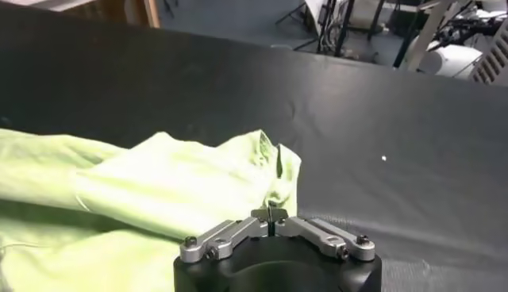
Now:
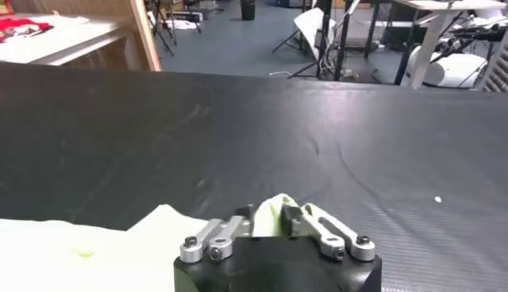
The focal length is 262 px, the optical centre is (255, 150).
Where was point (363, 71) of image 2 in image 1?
[364, 53]
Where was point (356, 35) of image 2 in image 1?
[362, 15]
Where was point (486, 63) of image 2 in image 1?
[481, 57]
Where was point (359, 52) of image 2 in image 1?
[363, 34]
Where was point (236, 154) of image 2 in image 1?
[223, 108]
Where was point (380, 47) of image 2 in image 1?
[385, 30]
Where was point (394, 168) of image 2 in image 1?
[357, 133]
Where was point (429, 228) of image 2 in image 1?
[372, 178]
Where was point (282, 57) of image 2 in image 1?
[285, 30]
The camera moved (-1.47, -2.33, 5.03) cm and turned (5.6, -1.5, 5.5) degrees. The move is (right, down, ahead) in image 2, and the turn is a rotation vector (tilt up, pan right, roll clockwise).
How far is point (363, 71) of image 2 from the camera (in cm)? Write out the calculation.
Match in image 1: (364, 53)
Lens distortion: small
Without the rotation = (364, 53) rotated by (-5.6, 1.5, -5.5) degrees = (360, 70)
Parallax in x = 360 - 363 = -3 px, too small to triangulate
Estimated depth ≈ 261.7 cm
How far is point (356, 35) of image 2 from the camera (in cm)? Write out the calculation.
Match in image 1: (362, 15)
Lens distortion: small
Without the rotation = (362, 15) rotated by (-5.6, 1.5, -5.5) degrees = (353, 35)
Parallax in x = 353 - 356 = -3 px, too small to triangulate
Estimated depth ≈ 333.8 cm
